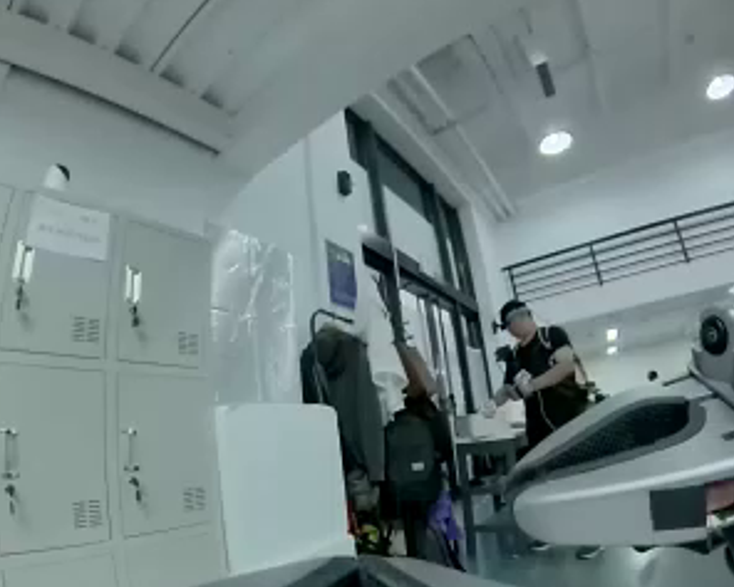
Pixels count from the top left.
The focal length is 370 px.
lens-to-spot at column 544, row 271 distance (millimeters) = 6738
distance camera to the spot at column 306, row 186 (millimeters) = 2665
camera depth of the paper notice at pixel column 63, row 229 (millimeters) = 848
the spot at column 234, row 563 or the spot at column 593, row 456 nearer camera = spot at column 593, row 456
depth reading for the spot at column 130, row 315 (millimeters) = 931
